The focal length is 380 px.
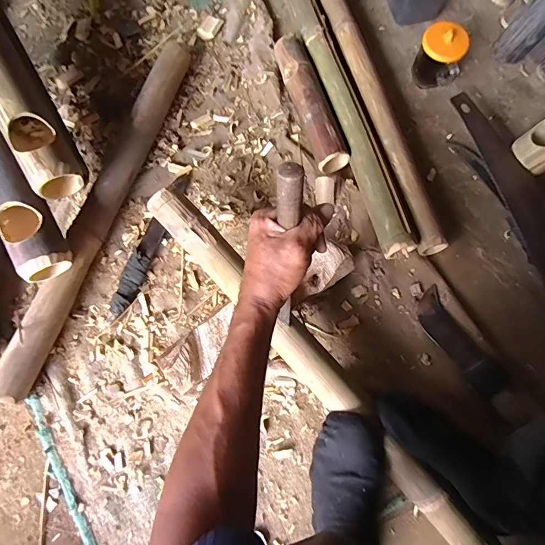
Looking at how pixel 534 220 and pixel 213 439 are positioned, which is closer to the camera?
pixel 213 439

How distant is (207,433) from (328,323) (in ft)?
1.091

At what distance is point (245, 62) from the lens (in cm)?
73.3

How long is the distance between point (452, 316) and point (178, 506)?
496 mm

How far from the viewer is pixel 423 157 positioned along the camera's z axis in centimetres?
70.1

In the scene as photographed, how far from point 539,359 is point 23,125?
2.814 ft

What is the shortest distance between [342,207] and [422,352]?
10.73 inches

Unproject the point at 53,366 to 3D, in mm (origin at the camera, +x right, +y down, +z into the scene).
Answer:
(-337, 144, 582)

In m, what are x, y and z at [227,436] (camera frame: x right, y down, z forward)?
(-0.038, 0.135, 0.313)

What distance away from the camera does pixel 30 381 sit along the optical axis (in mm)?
545

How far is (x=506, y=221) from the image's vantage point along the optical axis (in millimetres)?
654

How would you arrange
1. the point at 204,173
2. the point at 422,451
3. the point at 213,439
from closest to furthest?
1. the point at 213,439
2. the point at 422,451
3. the point at 204,173

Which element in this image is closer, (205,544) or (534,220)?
(205,544)

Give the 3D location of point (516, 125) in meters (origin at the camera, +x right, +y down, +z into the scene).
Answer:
(0.464, -0.280, 0.722)

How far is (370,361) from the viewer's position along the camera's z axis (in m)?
0.595

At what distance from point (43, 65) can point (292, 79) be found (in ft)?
1.563

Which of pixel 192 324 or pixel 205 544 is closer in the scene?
pixel 205 544

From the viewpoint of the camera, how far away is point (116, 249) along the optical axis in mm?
635

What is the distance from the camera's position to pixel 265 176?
0.674m

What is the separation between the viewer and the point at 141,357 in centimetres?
58.8

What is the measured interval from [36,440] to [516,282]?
0.789 metres

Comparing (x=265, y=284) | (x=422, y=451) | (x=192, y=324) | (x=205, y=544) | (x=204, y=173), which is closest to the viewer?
(x=205, y=544)

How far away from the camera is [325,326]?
607mm
